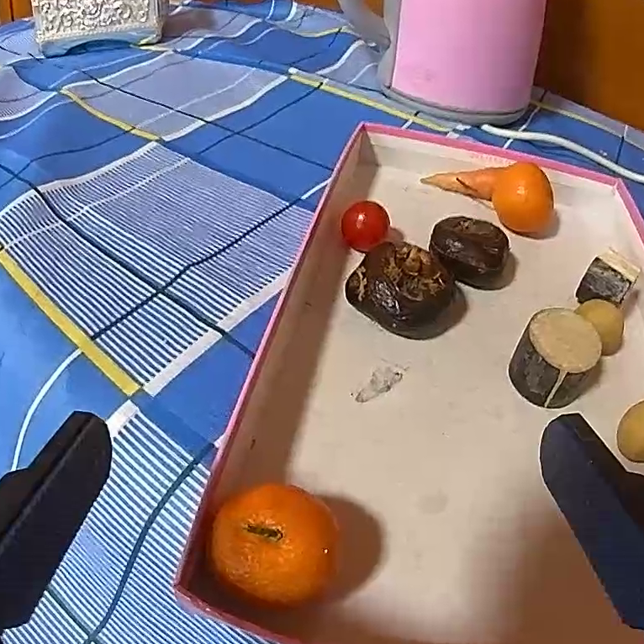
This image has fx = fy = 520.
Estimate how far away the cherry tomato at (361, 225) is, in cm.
27.0
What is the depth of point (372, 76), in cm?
48.3
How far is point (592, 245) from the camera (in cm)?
29.7
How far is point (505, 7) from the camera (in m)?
0.360
